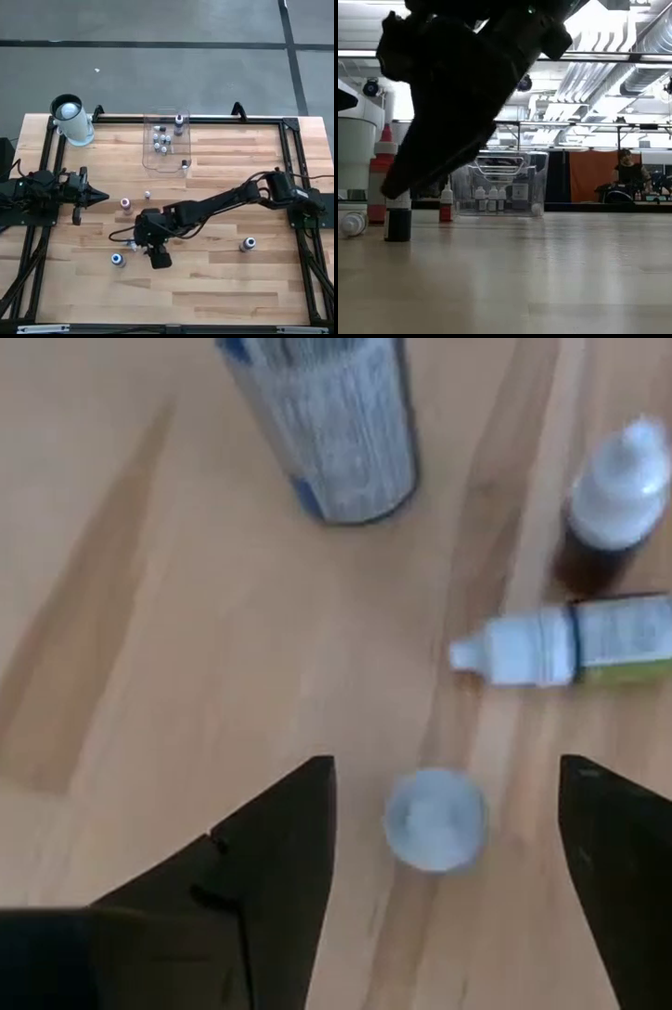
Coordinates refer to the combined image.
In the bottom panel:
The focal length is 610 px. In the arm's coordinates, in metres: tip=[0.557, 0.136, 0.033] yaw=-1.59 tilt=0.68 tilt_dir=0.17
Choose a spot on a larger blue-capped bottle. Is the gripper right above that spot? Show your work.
Larger blue-capped bottle: pixel (322, 422)
Where the gripper would land: (457, 799)
Error right in the picture ≈ -0.022 m
Error up in the picture ≈ 0.069 m
Picture right, in the arm's axes = (cos(yaw), sin(yaw)) = (cos(-1.59), sin(-1.59)) = (-0.019, -1.000)
Picture up, in the arm's axes = (-sin(yaw), cos(yaw)) = (1.000, -0.019)
Move = error right × picture right + error up × picture up = -0.022 × (-0.019, -1.000) + 0.069 × (1.000, -0.019) = (0.069, 0.021) m
Target = tip + move = (0.557, 0.136) + (0.069, 0.021) = (0.626, 0.157) m
Length of the move = √(0.069² + 0.021²) = 0.072 m
Lined up (within 0.02 m)? 0.072 ≥ 0.02, so no
